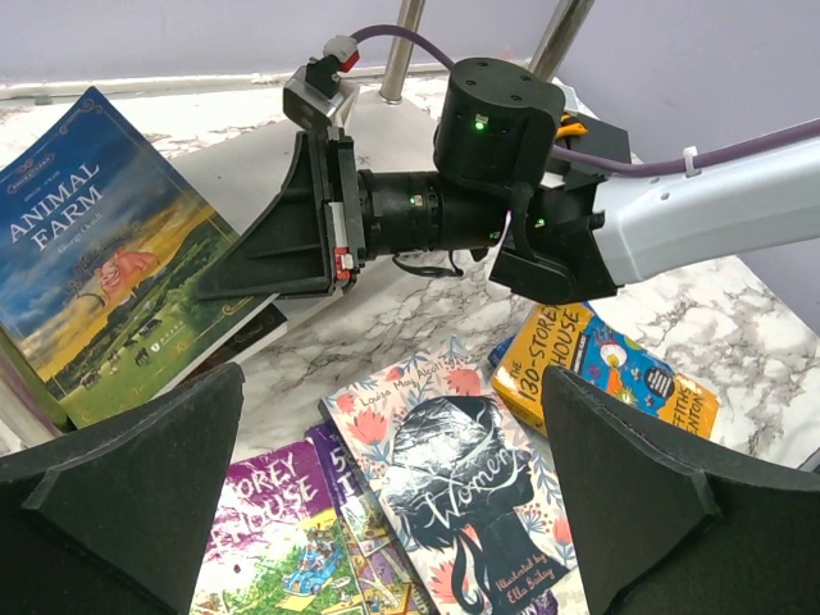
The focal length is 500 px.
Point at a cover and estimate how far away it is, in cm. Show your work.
Position in the image: (109, 237)
Opposite edges: (14, 341), (189, 186)
Size in pixels = √((189 - 14)² + (341 - 186)²) = 234 px
True size ≈ 14.1 cm
Depth = focal length × true size / size in pixels = 500 × 14.1 / 234 = 30.1 cm
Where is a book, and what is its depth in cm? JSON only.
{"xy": [468, 493], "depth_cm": 36.8}
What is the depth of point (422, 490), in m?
0.363
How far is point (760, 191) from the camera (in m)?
0.263
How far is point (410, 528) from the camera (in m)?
0.347
